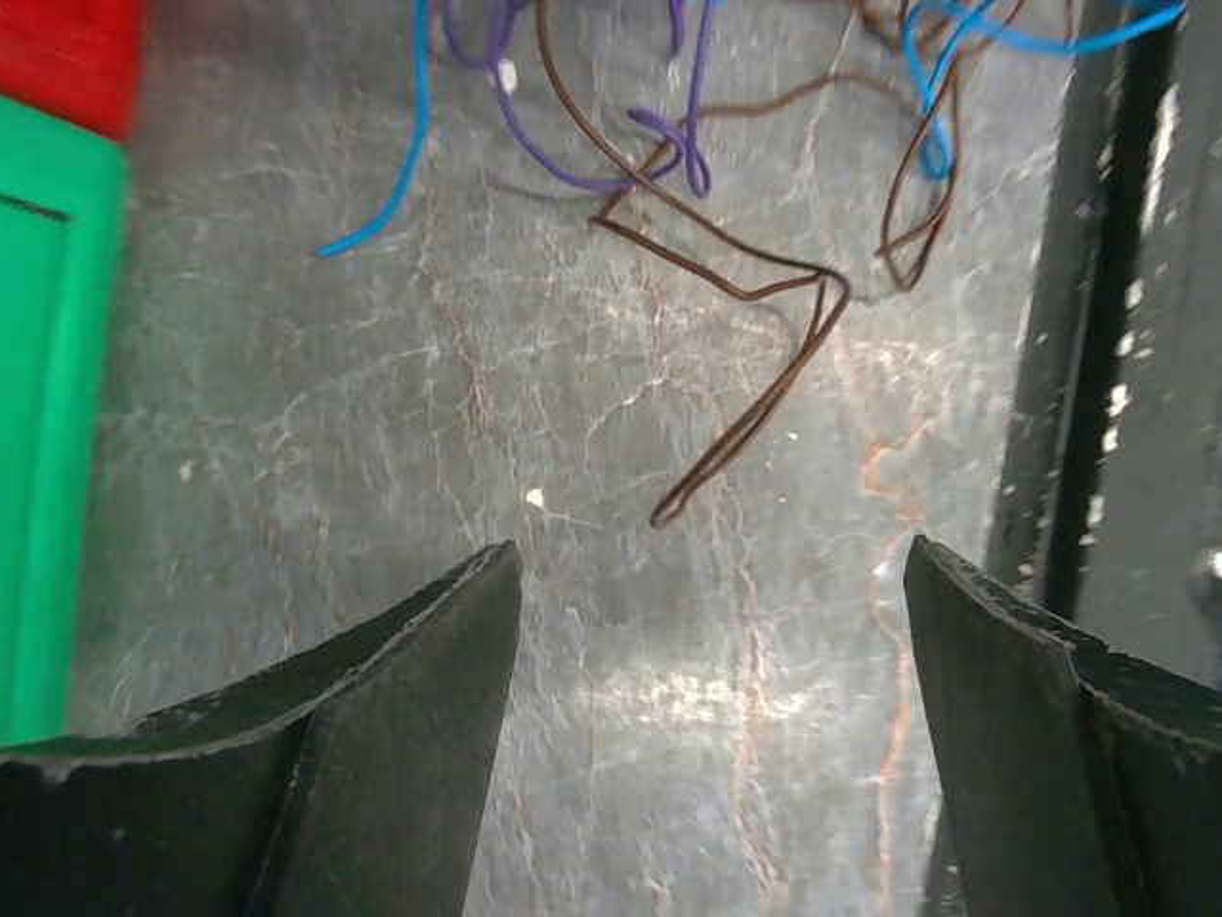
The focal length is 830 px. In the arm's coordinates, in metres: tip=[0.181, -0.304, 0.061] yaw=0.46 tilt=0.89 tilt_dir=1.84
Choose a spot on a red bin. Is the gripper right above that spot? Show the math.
Red bin: pixel (52, 52)
Going straight down, the gripper lands at: (662, 537)
Error right in the image ≈ -0.108 m
Error up in the image ≈ 0.087 m
Image right, in the arm's axes = (cos(yaw), sin(yaw)) = (cos(0.46), sin(0.46)) = (0.896, 0.444)
Image up, in the arm's axes = (-sin(yaw), cos(yaw)) = (-0.444, 0.896)
Move = error right * image right + error up * image up = -0.108 * (0.896, 0.444) + 0.087 * (-0.444, 0.896) = (-0.135, 0.030) m
Target = tip + move = (0.181, -0.304) + (-0.135, 0.030) = (0.046, -0.274) m
Length of the move = sqrt((-0.135)^2 + 0.030^2) = 0.138 m
Lined up (within 0.02 m)? 0.138 >= 0.02, so no
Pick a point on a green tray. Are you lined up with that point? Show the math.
Green tray: pixel (12, 176)
Going straight down, the gripper lands at: (662, 537)
Error right in the image ≈ -0.112 m
Error up in the image ≈ 0.066 m
Image right, in the arm's axes = (cos(yaw), sin(yaw)) = (cos(0.46), sin(0.46)) = (0.896, 0.444)
Image up, in the arm's axes = (-sin(yaw), cos(yaw)) = (-0.444, 0.896)
Move = error right * image right + error up * image up = -0.112 * (0.896, 0.444) + 0.066 * (-0.444, 0.896) = (-0.130, 0.009) m
Target = tip + move = (0.181, -0.304) + (-0.130, 0.009) = (0.051, -0.295) m
Length of the move = sqrt((-0.130)^2 + 0.009^2) = 0.130 m
Lined up (within 0.02 m)? 0.130 >= 0.02, so no
